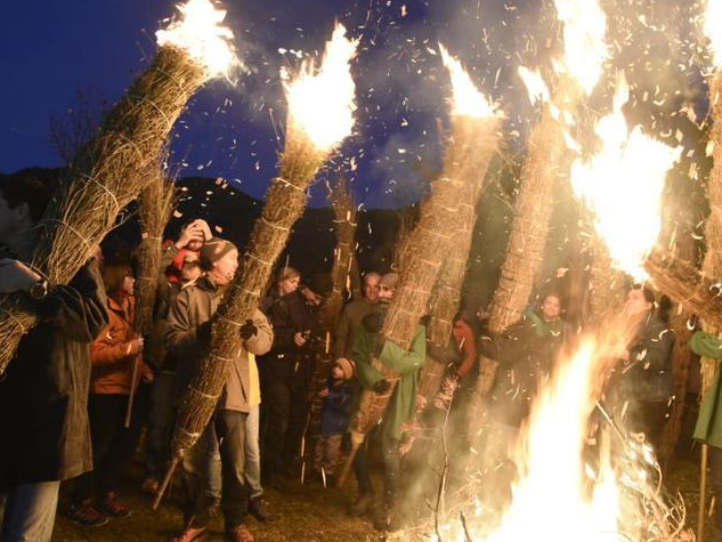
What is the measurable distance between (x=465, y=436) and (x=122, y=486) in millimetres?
3524

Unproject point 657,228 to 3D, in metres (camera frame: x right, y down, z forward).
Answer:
(1.81, -0.26, 3.74)

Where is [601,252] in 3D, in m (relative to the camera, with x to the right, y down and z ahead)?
(2.93, -0.22, 7.42)

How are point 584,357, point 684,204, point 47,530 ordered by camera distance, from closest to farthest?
1. point 47,530
2. point 584,357
3. point 684,204

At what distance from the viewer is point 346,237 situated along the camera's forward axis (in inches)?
374

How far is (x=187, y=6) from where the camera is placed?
3266 millimetres

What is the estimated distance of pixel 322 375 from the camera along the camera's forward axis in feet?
22.8

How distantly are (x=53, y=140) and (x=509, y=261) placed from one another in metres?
17.2

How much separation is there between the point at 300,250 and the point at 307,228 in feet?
7.08

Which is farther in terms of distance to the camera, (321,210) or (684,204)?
(321,210)

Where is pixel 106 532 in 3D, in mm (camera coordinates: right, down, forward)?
(-1936, 1986, 4442)

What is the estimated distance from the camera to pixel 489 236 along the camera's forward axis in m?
19.8

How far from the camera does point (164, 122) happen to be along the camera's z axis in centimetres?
320

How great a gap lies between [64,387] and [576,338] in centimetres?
490

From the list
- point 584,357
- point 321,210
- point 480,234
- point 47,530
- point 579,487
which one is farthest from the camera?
point 321,210

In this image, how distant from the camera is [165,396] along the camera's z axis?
5.12m

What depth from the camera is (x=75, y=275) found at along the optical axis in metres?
2.86

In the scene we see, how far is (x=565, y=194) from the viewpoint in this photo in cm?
1624

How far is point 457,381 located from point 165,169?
12.6 ft

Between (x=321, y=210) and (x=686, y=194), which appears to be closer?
(x=686, y=194)

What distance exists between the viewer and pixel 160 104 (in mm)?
3175

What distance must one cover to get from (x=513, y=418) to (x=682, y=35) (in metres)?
4.91

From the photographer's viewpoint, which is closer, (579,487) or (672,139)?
(579,487)
